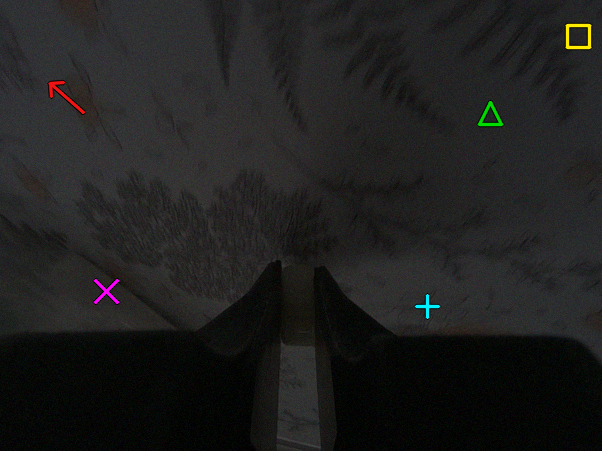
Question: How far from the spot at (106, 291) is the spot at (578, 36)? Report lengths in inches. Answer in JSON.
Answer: {"estimate_in": 8.6}

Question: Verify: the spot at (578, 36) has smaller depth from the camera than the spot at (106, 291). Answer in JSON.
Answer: {"estimate": true}

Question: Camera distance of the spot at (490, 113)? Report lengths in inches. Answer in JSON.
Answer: {"estimate_in": 4.0}

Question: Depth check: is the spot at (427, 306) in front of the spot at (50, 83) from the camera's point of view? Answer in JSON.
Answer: {"estimate": false}

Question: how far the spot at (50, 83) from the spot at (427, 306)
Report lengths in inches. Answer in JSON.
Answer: {"estimate_in": 6.6}

